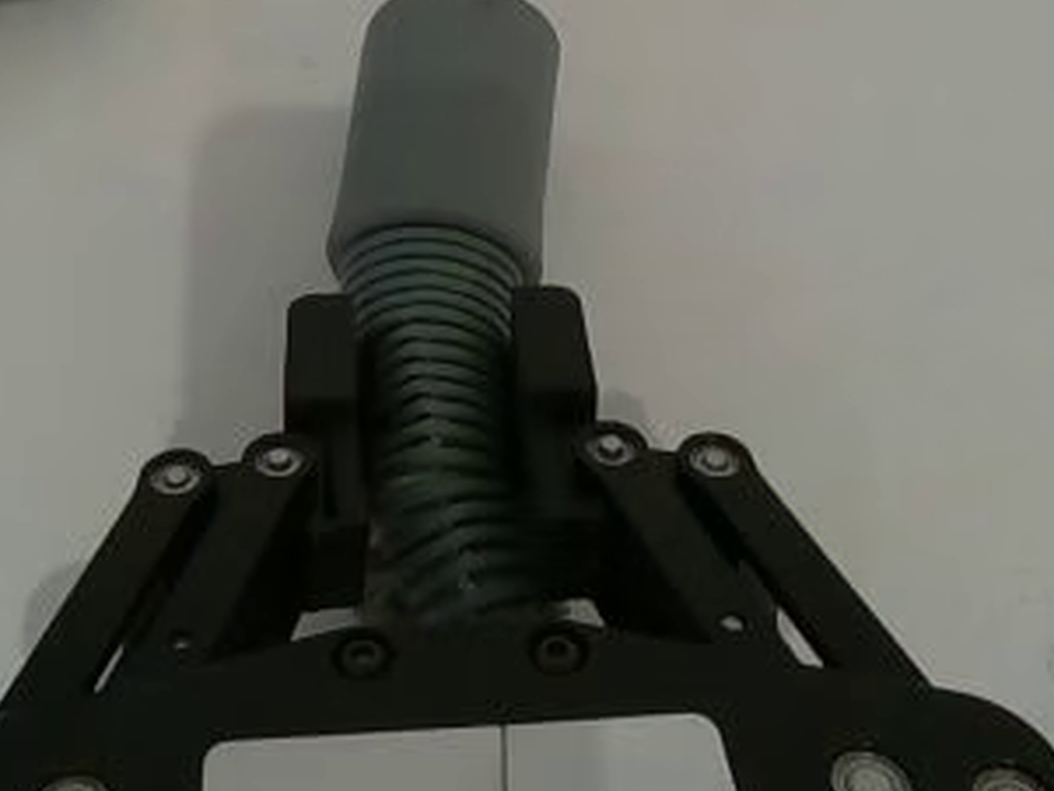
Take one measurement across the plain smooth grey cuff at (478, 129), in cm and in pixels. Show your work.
Actual span ≈ 2.5 cm
Opposite edges: (352, 118), (551, 136)
Span in the image = √((551 - 352)² + (136 - 118)²) = 200 px
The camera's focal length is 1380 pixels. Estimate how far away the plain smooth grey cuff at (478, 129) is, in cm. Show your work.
Depth = focal length · actual span / span in the image = 1380 · 2.5 / 200 = 17.2 cm
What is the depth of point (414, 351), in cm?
16.0
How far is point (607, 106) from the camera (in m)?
0.185
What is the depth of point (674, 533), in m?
0.139
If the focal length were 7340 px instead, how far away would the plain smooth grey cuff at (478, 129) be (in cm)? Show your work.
Depth = focal length · actual span / span in the image = 7340 · 2.5 / 200 = 91.8 cm
